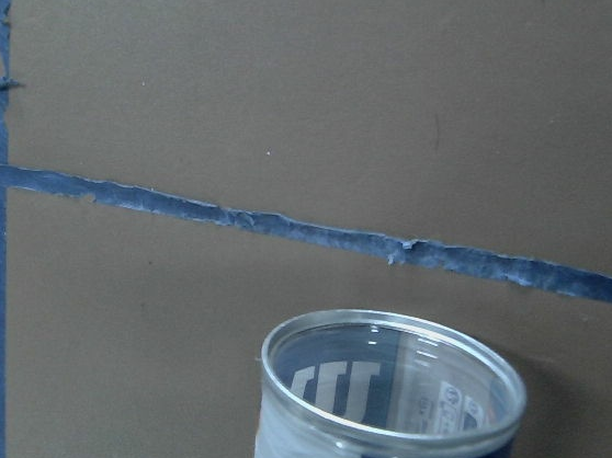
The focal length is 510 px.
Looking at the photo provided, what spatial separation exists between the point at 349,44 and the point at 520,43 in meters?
0.055

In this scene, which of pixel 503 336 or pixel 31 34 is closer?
pixel 503 336

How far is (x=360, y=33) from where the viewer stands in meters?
0.172

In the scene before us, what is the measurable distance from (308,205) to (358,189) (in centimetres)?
1.9

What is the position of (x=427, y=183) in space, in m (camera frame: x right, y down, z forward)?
(0.042, -0.016, 0.174)

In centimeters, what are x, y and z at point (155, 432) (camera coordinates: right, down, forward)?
(-6.5, 8.7, 22.0)

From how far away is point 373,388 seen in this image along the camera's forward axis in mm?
186

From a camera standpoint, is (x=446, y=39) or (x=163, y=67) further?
(x=163, y=67)

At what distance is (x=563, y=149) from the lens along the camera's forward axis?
0.162 metres

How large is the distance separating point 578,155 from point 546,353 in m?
0.068

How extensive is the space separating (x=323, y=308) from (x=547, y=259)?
8.0 cm

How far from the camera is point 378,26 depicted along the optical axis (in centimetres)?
17.0

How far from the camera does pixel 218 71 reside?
0.611 feet

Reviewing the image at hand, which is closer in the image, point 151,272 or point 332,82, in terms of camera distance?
point 332,82

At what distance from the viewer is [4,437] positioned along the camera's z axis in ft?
0.794

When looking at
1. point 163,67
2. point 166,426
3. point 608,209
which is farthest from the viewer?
point 166,426

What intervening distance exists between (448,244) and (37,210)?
166 mm

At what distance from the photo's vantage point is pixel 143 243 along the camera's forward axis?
0.674 feet

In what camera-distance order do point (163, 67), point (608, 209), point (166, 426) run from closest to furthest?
point (608, 209) → point (163, 67) → point (166, 426)

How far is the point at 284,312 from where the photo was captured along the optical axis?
7.70 inches

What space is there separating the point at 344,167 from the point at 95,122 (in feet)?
0.330

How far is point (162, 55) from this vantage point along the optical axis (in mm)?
190

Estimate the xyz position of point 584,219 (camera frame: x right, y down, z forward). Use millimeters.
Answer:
(90, -3, 164)
